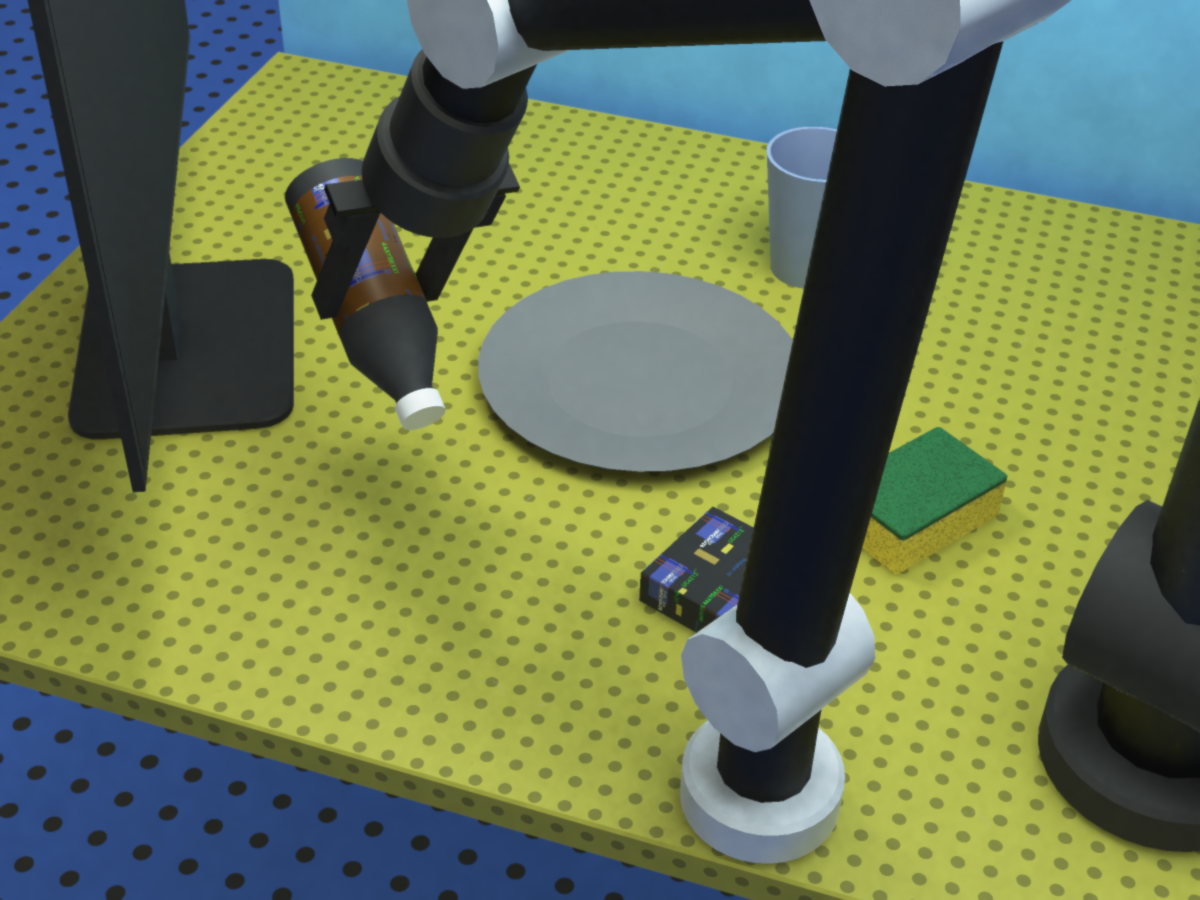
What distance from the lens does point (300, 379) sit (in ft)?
4.41

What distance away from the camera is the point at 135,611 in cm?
114.9

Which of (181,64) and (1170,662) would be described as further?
(181,64)

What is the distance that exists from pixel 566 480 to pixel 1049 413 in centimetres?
38.8

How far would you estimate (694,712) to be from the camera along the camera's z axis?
1.09m

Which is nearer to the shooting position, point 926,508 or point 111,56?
point 111,56

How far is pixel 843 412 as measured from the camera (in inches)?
30.90

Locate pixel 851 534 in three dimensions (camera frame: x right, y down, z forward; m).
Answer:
(0.126, 0.042, 0.850)

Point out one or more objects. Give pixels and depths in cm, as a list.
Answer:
- plate (636, 370): 135.5 cm
- bottle (374, 300): 108.8 cm

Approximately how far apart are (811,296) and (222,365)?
0.70m

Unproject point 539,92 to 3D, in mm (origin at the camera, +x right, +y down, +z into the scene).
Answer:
(-62, -364, 1724)

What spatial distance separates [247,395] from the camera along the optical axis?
4.303 ft

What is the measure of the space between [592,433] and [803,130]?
13.52 inches

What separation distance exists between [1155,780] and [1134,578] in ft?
0.46

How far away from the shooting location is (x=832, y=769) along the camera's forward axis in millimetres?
1015

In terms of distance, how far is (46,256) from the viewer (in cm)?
267.7

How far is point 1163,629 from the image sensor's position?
3.114 feet

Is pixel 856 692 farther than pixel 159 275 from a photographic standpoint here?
No
